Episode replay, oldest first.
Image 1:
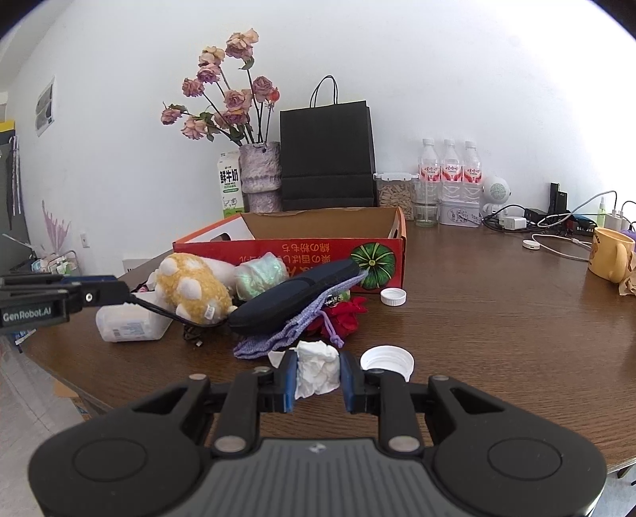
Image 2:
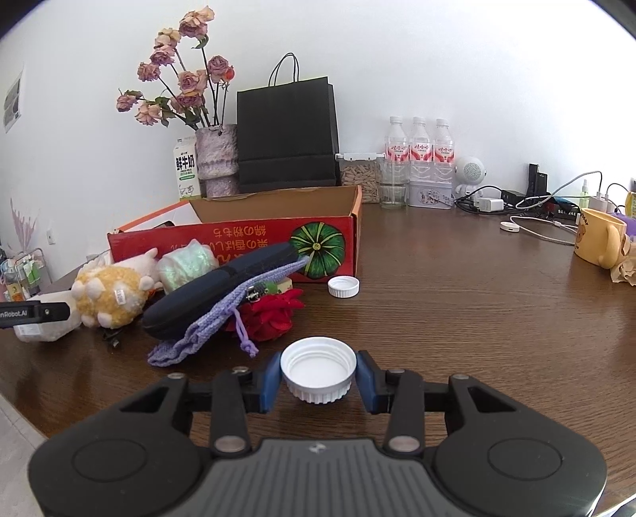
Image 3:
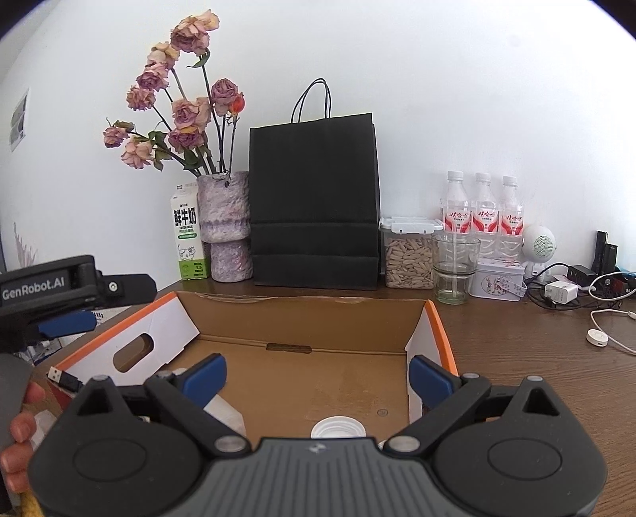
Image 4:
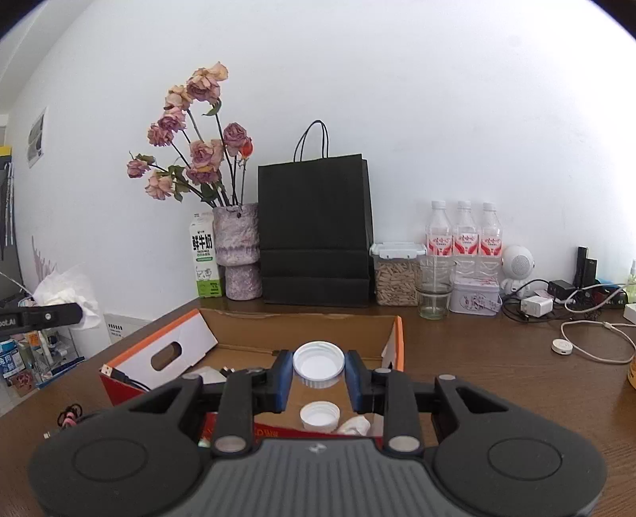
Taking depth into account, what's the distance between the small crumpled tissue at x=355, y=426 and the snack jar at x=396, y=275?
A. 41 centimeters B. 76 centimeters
A.
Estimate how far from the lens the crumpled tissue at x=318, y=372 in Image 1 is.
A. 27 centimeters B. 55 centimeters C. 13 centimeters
C.
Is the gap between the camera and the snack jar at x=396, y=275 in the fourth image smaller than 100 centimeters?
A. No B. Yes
B.
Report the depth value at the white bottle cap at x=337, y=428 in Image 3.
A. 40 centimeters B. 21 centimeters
B.
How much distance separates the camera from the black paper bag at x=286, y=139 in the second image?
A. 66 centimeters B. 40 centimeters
A.
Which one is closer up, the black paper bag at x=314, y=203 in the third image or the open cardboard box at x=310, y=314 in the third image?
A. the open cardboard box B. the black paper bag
A.
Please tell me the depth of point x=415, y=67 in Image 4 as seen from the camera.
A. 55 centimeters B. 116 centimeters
A.
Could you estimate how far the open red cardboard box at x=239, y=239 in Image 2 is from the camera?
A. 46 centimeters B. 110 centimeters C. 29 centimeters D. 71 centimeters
C.
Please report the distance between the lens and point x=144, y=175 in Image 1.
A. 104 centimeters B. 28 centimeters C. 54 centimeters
A.
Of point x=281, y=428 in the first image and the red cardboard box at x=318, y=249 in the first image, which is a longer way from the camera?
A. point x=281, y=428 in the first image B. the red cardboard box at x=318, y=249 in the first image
B.
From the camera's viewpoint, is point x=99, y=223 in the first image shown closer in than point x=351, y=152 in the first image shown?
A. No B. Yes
A.
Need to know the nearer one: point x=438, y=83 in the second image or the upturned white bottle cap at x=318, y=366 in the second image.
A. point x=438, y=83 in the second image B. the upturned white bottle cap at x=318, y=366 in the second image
B.
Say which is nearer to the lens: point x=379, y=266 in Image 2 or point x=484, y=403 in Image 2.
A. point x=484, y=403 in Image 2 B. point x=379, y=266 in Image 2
A.
